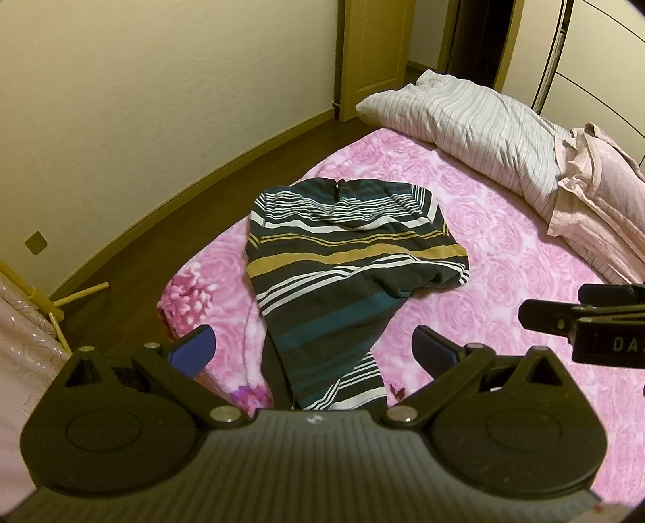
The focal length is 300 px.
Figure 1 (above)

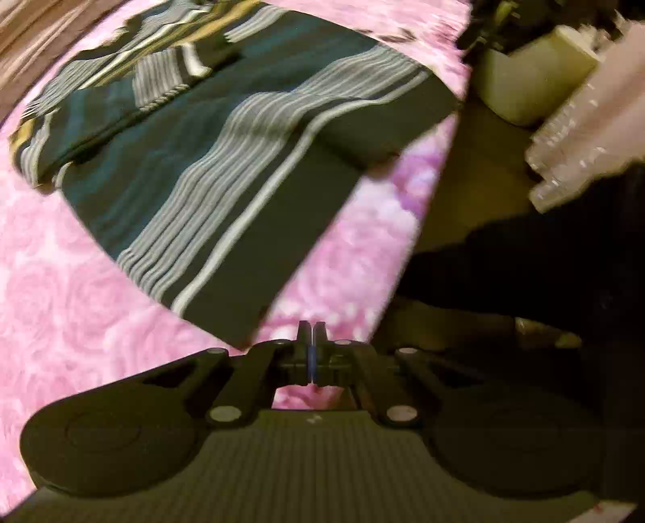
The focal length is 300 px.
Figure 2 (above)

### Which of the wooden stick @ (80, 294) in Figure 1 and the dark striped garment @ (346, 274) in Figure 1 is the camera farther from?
the wooden stick

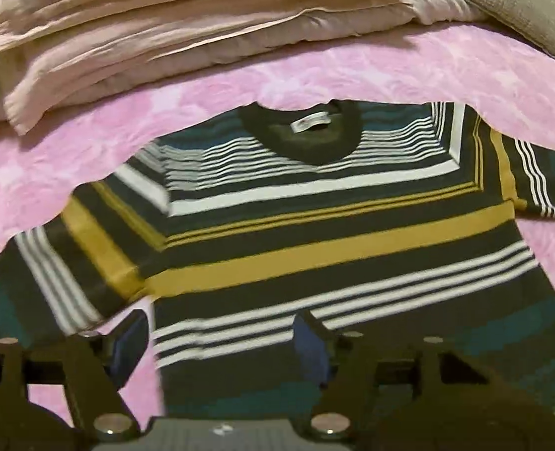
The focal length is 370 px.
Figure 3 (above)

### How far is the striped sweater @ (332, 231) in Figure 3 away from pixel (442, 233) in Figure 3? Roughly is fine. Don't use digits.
one hundred thirty-two millimetres

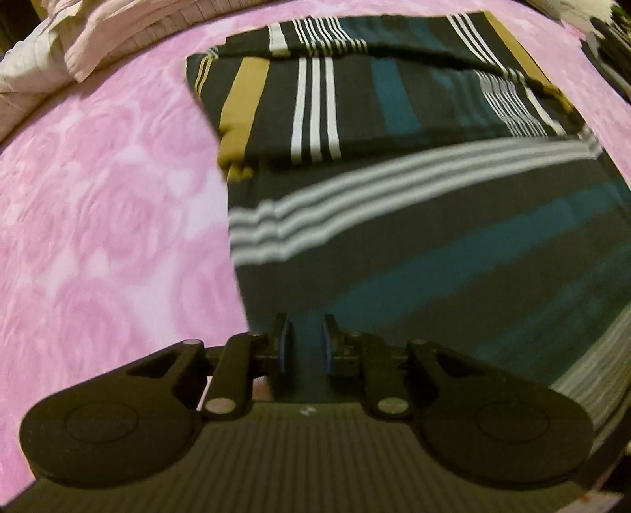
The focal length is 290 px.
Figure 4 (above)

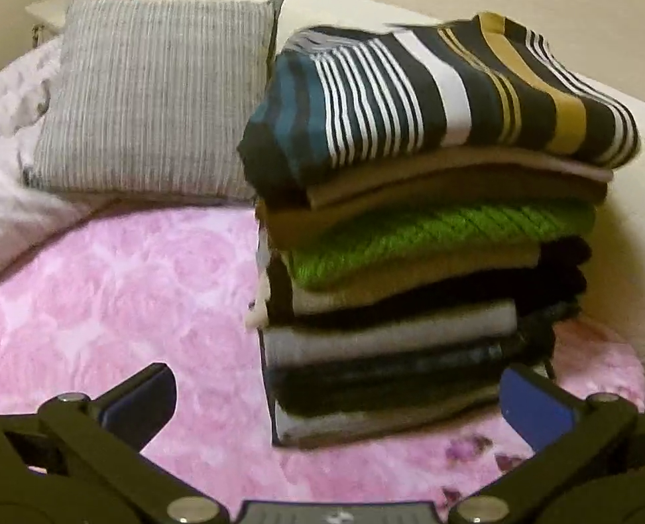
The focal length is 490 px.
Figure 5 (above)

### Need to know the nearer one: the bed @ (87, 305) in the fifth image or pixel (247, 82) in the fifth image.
the bed @ (87, 305) in the fifth image

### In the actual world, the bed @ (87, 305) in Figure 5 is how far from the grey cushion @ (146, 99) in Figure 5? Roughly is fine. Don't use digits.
three hundred fifty-seven millimetres

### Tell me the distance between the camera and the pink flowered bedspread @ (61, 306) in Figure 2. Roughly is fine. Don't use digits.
two hundred forty millimetres

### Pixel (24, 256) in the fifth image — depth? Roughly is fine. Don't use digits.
seven hundred thirty-one millimetres

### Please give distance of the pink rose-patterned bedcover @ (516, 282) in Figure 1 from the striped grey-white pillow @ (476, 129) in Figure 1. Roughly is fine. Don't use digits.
four hundred forty millimetres

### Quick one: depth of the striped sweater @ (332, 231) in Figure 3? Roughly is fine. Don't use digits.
three hundred ninety-nine millimetres

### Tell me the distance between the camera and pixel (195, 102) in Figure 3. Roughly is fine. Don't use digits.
five hundred thirty-eight millimetres

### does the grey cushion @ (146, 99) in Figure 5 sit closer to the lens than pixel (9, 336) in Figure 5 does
no

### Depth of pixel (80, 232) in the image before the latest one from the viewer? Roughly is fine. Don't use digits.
two hundred seventeen millimetres

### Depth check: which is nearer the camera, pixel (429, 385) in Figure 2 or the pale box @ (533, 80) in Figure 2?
pixel (429, 385) in Figure 2

